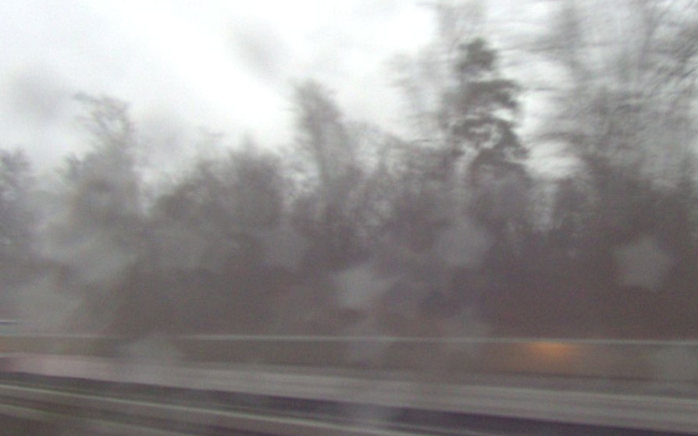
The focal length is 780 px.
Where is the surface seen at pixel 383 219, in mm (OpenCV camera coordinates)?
(214, 17, 4674)

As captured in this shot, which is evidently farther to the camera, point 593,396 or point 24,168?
point 24,168

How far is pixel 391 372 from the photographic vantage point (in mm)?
4614

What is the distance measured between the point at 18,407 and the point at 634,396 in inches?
261

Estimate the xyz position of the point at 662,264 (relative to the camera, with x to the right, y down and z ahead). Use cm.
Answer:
(1298, 186, 3128)

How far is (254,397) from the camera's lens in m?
6.47

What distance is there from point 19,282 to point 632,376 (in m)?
72.0

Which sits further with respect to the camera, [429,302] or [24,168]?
[24,168]

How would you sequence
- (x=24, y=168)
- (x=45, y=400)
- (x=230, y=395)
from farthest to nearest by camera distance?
(x=24, y=168), (x=45, y=400), (x=230, y=395)

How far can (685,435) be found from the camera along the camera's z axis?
365 cm

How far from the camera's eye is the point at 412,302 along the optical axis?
4.53 meters

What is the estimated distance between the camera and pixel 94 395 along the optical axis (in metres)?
7.39

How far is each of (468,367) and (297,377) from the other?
1.39 m

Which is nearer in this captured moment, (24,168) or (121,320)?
(121,320)

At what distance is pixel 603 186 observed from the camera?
119 feet

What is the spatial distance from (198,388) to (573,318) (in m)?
3.99

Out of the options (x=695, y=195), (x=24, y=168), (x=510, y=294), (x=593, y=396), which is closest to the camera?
(x=593, y=396)

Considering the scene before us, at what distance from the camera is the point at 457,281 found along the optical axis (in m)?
4.18

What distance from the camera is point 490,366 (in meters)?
4.09

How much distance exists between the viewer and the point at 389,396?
182 inches

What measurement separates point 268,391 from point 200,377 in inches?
38.0

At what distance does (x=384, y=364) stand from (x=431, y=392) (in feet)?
1.27

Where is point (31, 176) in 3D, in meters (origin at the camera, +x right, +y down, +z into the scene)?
(-27.44, -3.27, 71.44)
